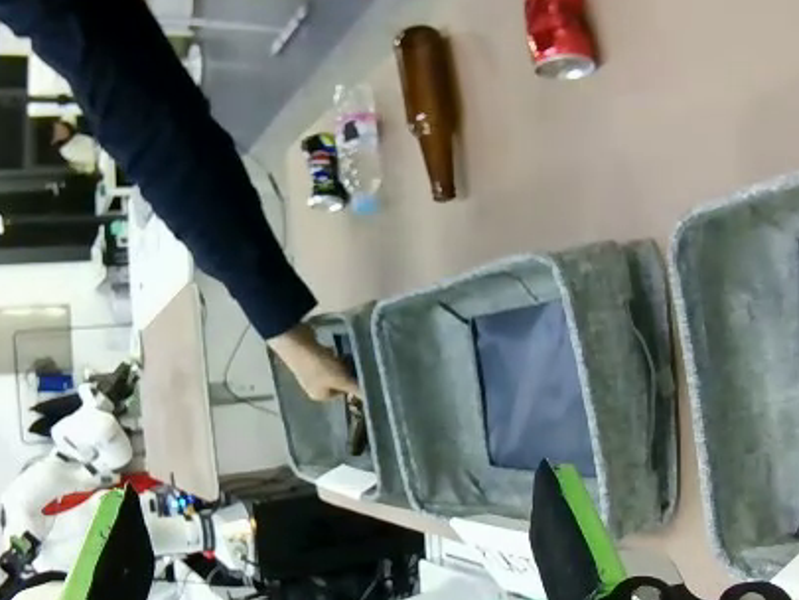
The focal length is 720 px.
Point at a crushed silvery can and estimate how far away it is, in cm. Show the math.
Position in the image: (318, 172)
Edge pixels: (319, 132), (330, 211)
Size in pixels = sqrt((330 - 319)^2 + (211 - 132)^2) = 80 px
Physical size: about 11.4 cm
Depth = focal length * physical size / size in pixels = 720 * 11.4 / 80 = 102.6 cm
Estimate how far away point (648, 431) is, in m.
0.485
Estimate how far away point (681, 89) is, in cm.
46.5
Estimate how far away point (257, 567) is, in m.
1.843
